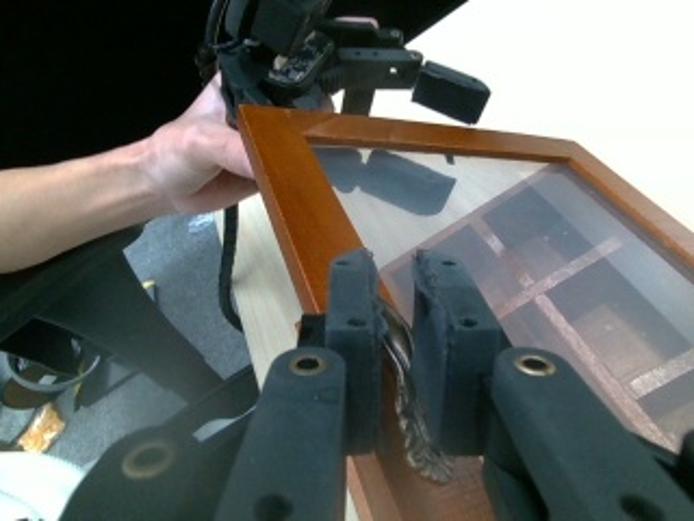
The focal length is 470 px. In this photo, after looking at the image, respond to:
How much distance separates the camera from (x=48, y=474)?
374 mm

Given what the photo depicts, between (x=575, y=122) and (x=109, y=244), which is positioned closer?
(x=575, y=122)

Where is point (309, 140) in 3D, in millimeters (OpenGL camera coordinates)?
(-17, 53, -206)

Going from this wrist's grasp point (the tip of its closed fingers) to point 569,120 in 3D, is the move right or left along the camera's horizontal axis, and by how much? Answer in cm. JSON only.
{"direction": "right", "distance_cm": 16.0}

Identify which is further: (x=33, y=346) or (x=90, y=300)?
(x=33, y=346)

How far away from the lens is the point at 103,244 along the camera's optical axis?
0.41 meters

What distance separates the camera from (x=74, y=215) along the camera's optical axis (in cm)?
35.0

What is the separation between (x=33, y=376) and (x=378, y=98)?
1.63 m

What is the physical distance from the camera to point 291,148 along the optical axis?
0.640ft

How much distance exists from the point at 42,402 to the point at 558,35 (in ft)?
6.14

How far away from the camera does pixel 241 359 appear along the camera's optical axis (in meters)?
1.44

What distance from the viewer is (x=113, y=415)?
153.5 centimetres

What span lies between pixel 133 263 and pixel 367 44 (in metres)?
1.97

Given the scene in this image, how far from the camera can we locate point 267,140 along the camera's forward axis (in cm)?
19.5

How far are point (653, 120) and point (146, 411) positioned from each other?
5.062 ft

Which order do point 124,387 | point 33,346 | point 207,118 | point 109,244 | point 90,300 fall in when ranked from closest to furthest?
1. point 207,118
2. point 109,244
3. point 90,300
4. point 33,346
5. point 124,387

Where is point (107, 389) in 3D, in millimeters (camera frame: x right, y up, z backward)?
(-818, -440, -1609)

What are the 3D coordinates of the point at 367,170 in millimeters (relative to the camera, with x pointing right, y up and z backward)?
(9, 39, -206)

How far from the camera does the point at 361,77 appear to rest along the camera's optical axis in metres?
0.26

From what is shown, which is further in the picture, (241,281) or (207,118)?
(241,281)

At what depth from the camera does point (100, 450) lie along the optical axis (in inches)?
58.18

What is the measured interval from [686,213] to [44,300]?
0.50 metres

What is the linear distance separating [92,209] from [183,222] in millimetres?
1743

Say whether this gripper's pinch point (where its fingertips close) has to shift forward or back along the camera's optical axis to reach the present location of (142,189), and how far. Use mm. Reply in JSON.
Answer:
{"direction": "forward", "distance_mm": 204}

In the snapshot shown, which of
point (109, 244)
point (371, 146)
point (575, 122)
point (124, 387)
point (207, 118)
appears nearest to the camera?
point (371, 146)

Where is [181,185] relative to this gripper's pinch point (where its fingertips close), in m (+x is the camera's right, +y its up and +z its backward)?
(-0.114, 0.054, -0.185)

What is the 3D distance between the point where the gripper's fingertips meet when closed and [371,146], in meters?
0.12
